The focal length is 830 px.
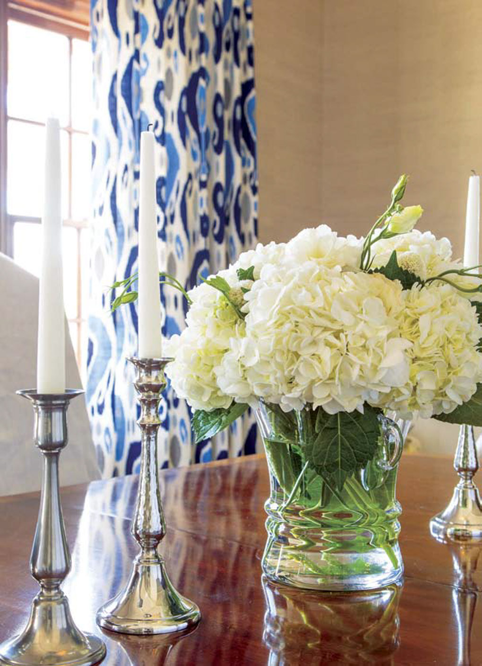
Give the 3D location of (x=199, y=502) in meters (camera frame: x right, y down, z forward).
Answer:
(-0.06, 0.26, 1.28)

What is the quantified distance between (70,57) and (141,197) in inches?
122

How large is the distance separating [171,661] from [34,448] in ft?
3.03

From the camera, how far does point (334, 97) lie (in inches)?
175

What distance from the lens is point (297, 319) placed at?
760 mm

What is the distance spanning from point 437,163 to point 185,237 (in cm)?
140

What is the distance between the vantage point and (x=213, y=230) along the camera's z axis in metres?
3.59

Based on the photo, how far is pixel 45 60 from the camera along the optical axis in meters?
3.45

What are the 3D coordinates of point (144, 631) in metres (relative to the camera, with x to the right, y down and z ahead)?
(-0.08, 0.25, 0.70)

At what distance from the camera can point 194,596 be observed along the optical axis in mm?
827

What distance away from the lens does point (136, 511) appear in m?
0.70

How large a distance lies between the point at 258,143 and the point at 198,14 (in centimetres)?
72

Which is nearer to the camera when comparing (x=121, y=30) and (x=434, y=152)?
(x=121, y=30)

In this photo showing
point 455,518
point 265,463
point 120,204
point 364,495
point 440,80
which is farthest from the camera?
point 440,80

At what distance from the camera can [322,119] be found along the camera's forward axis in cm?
448

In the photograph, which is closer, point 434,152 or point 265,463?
point 265,463

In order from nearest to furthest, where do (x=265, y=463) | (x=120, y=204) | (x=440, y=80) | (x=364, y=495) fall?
(x=364, y=495)
(x=265, y=463)
(x=120, y=204)
(x=440, y=80)

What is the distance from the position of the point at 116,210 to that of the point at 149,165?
8.49ft

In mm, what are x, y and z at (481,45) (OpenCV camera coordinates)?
(1110, -1325, 3848)

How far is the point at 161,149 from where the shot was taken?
11.1 ft

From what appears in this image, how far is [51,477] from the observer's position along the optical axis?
625 mm

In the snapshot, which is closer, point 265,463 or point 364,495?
point 364,495

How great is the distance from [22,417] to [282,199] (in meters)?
2.87
